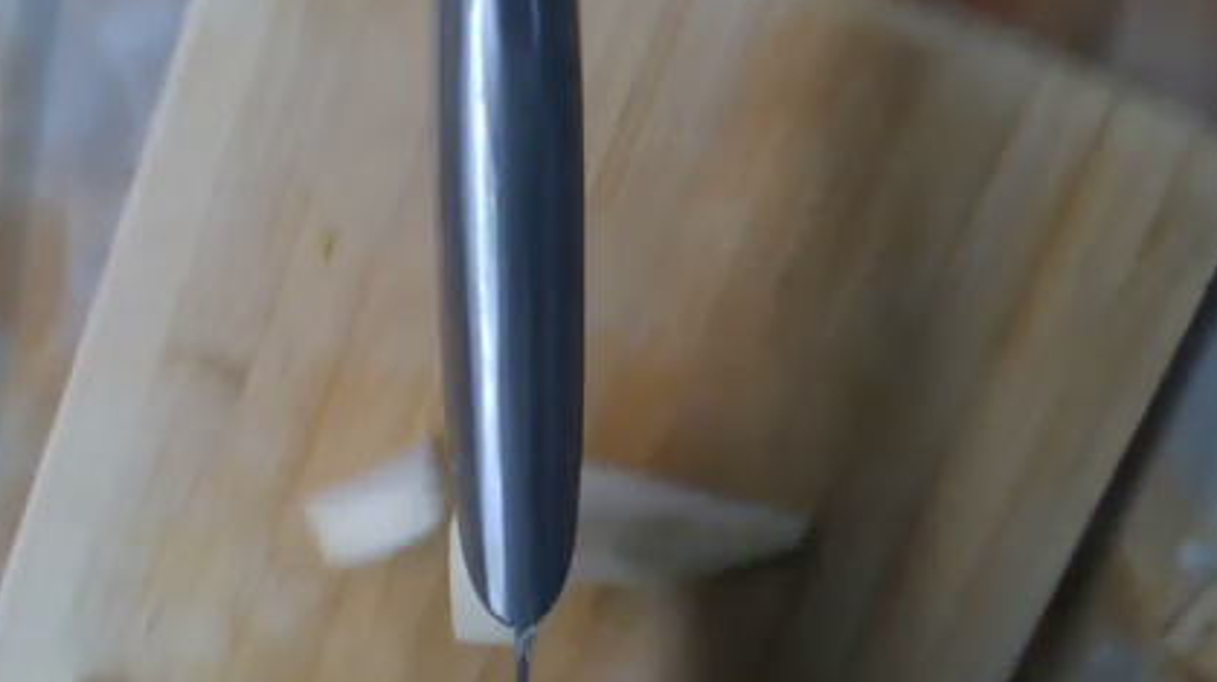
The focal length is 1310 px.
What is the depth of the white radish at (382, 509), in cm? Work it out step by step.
Actual size ≈ 1.9 cm
Edge pixels: (365, 473), (402, 549)
Size in pixels = √((402 − 365)² + (549 − 473)²) = 85 px
Distance from the camera = focal length × actual size / size in pixels = 1310 × 1.9 / 85 = 29.3 cm
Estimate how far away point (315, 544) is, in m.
0.312
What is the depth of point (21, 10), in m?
0.305
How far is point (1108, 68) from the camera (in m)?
0.307
